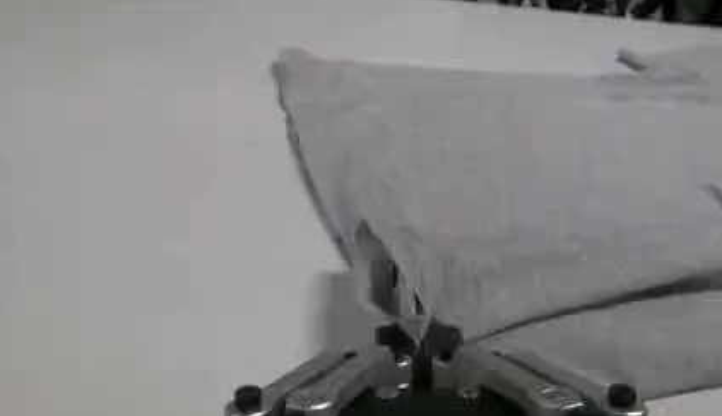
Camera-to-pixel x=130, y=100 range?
37.7 centimeters
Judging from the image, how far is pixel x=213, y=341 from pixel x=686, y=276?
22.7 centimeters
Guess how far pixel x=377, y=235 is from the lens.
27.7 centimeters
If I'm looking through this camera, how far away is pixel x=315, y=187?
32.4 centimeters
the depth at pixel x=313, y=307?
25.0 centimeters
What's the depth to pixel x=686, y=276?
27.5 centimeters
